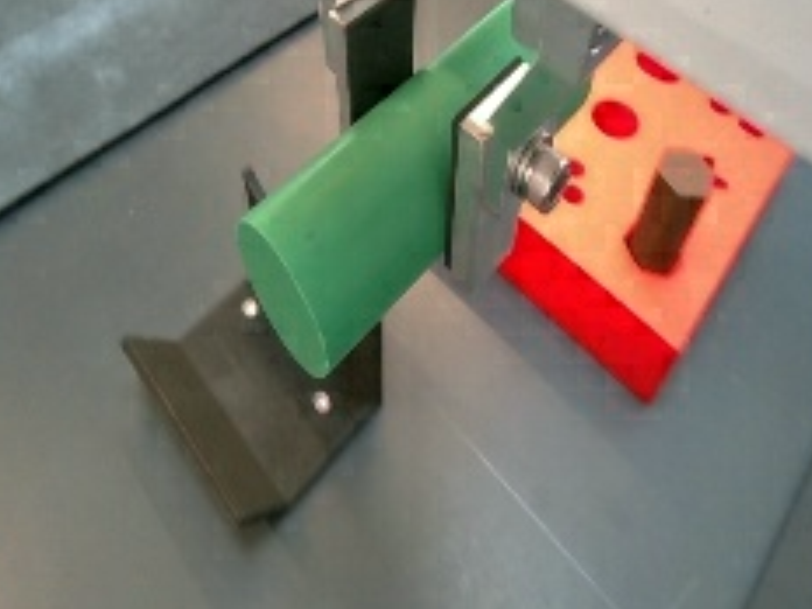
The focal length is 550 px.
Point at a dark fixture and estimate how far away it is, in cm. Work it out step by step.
Pixel: (264, 421)
Edge pixels: (226, 299), (327, 462)
Span in the image = √((327 − 226)² + (462 − 299)²) = 192 px
True span ≈ 11.7 cm
Distance = focal length × true span / span in the image = 550 × 11.7 / 192 = 33.5 cm
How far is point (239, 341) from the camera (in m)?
0.36
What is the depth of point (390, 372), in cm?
36.3
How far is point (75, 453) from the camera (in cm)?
33.2
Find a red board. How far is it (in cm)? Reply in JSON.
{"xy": [607, 243], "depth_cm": 35.1}
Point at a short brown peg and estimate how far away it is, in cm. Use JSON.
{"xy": [670, 211], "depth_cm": 31.2}
